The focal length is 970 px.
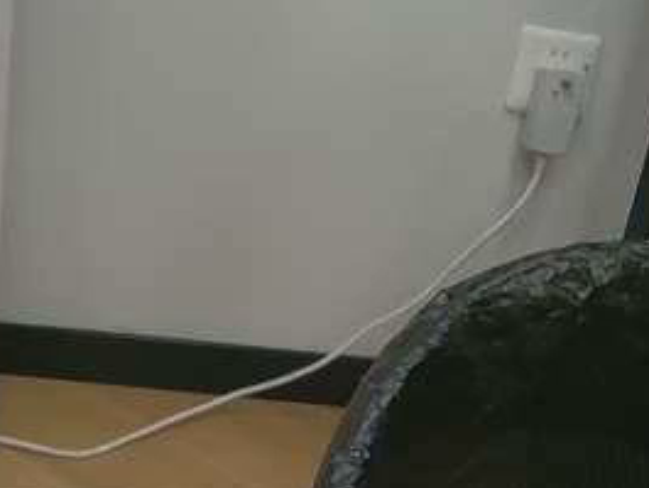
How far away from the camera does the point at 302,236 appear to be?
1.051 metres

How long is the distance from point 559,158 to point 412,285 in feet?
0.680

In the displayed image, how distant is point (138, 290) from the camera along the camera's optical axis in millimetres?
1038

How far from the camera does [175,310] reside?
3.447 feet

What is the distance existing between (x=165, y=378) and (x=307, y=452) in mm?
188

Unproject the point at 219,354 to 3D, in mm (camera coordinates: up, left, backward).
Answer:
(-122, 118, -1058)

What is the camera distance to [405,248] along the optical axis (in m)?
1.074

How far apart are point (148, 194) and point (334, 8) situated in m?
0.267

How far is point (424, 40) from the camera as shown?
1015 mm

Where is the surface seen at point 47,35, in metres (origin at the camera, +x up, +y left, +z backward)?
(0.204, 0.273, -0.952)

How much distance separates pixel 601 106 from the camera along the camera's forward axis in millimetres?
1064

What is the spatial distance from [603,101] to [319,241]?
0.334 metres

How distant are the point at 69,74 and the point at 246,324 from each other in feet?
1.063

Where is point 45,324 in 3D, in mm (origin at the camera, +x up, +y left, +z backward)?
(-88, 305, -1032)

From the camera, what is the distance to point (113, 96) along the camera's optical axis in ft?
3.213

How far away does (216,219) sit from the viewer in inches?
40.59

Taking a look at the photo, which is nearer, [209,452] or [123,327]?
[209,452]

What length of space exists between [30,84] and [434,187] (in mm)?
433

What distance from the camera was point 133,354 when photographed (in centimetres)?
104.2

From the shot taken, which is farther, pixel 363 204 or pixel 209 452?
pixel 363 204
